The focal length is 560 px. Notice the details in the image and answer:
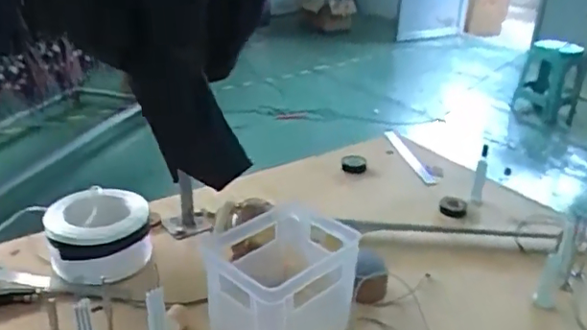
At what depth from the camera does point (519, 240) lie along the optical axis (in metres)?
1.076

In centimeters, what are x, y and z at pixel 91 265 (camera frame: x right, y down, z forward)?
(-32.4, 16.1, 90.2)

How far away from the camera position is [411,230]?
1.087 metres

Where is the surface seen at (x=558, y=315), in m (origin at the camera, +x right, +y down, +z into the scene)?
(0.410, 0.232, 0.868)

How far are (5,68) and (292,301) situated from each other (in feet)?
6.216

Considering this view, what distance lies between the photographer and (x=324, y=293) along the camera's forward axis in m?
0.771

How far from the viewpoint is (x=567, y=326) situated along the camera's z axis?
84.9 centimetres

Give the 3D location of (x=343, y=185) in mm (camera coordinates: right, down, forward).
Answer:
(114, 47, 1275)

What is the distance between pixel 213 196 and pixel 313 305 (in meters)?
0.481

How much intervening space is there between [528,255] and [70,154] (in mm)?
2057

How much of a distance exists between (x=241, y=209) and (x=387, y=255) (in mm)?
276

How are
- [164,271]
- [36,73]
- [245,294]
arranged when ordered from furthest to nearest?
[36,73]
[164,271]
[245,294]

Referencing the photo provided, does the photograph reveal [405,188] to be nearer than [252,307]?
No

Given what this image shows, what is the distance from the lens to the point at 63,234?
92.5cm

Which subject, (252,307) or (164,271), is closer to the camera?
(252,307)

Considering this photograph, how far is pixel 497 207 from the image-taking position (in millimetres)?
1175

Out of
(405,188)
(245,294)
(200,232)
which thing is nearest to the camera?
(245,294)

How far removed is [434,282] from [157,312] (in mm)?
448

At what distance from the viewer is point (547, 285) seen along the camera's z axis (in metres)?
0.936

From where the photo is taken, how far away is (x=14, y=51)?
2.082 metres

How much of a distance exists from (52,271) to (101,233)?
0.353 ft

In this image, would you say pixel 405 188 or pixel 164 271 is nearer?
pixel 164 271

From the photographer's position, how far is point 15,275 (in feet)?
2.943
